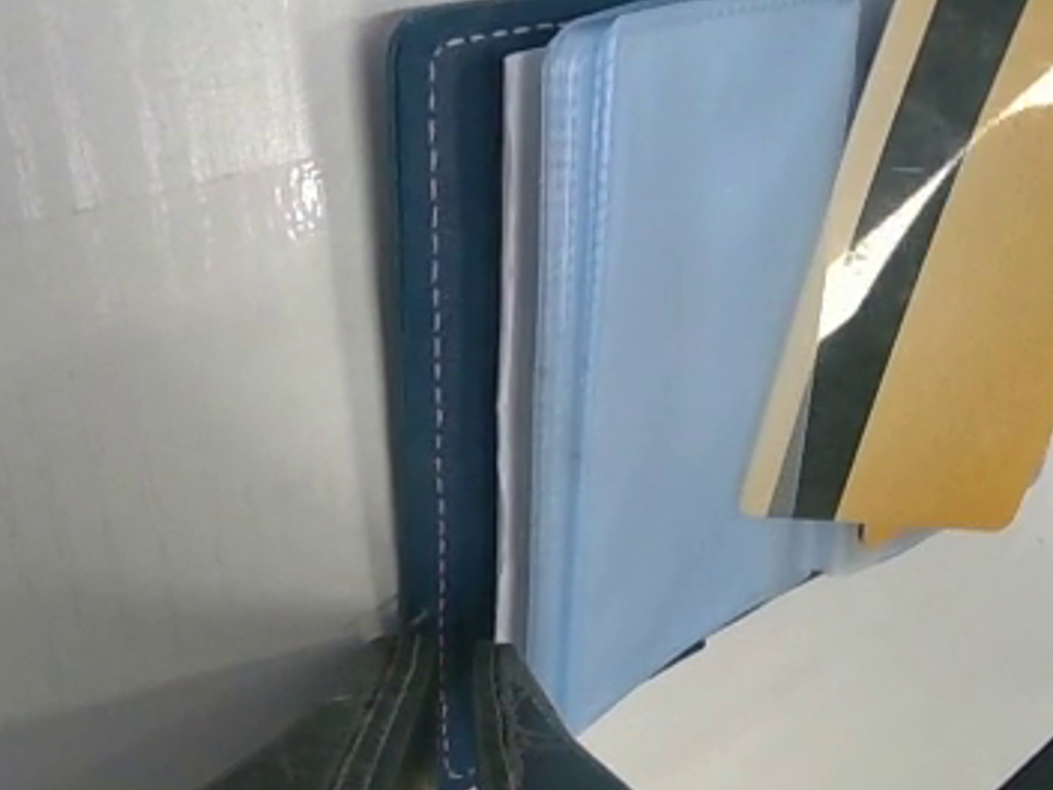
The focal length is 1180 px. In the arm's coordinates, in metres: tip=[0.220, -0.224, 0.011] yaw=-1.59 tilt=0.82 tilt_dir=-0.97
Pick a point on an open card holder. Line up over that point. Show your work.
Open card holder: pixel (668, 369)
Where the gripper would land: (442, 648)
Gap right in the picture ≈ 0.032 m
Gap up in the picture ≈ 0.033 m
Picture right, in the arm's axes = (cos(yaw), sin(yaw)) = (cos(-1.59), sin(-1.59)) = (-0.019, -1.000)
Picture up, in the arm's axes = (-sin(yaw), cos(yaw)) = (1.000, -0.019)
Move = gap right × picture right + gap up × picture up = 0.032 × (-0.019, -1.000) + 0.033 × (1.000, -0.019) = (0.032, -0.033) m
Target = tip + move = (0.220, -0.224) + (0.032, -0.033) = (0.252, -0.257) m
Length of the move = √(0.032² + (-0.033)²) = 0.046 m
Lined up to begin with (within 0.02 m)? 0.046 ≥ 0.02, so no
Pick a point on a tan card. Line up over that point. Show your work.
Tan card: pixel (979, 246)
Where the gripper would land: (442, 648)
Gap right in the picture ≈ 0.085 m
Gap up in the picture ≈ 0.043 m
Picture right, in the arm's axes = (cos(yaw), sin(yaw)) = (cos(-1.59), sin(-1.59)) = (-0.019, -1.000)
Picture up, in the arm's axes = (-sin(yaw), cos(yaw)) = (1.000, -0.019)
Move = gap right × picture right + gap up × picture up = 0.085 × (-0.019, -1.000) + 0.043 × (1.000, -0.019) = (0.041, -0.086) m
Target = tip + move = (0.220, -0.224) + (0.041, -0.086) = (0.261, -0.310) m
Length of the move = √(0.041² + (-0.086)²) = 0.095 m
Lined up to begin with (within 0.02 m)? 0.095 ≥ 0.02, so no
